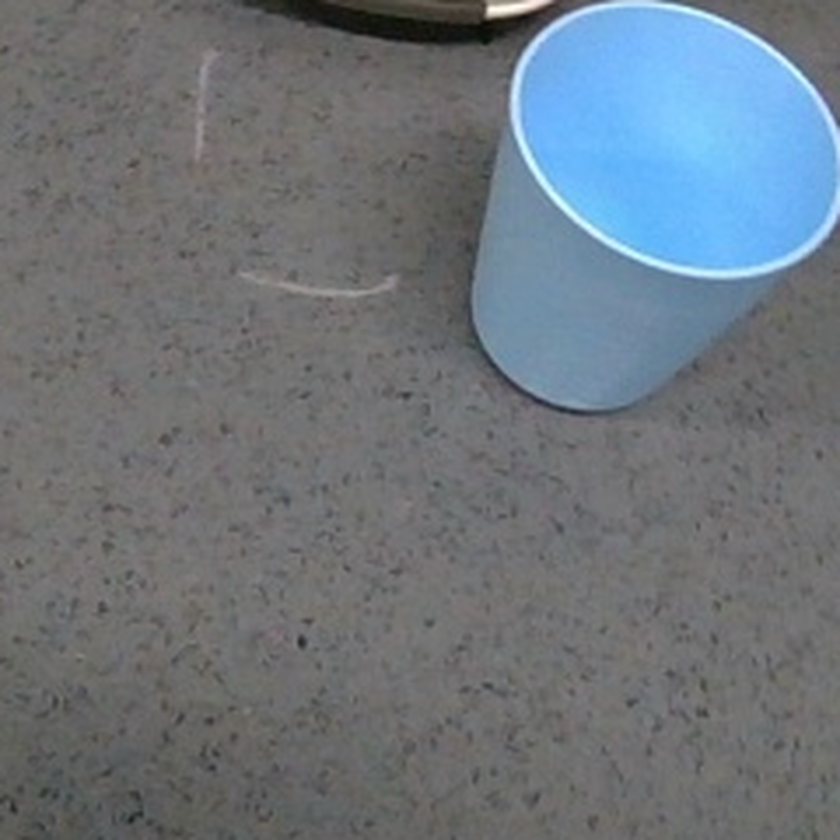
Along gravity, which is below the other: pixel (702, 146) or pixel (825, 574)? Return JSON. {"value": "pixel (825, 574)"}
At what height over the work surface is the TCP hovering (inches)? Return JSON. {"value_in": 8.3}
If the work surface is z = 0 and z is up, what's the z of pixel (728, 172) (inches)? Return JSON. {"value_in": 2.0}
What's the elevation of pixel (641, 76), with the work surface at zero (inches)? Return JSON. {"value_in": 2.4}
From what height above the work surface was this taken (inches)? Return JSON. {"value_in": 11.9}
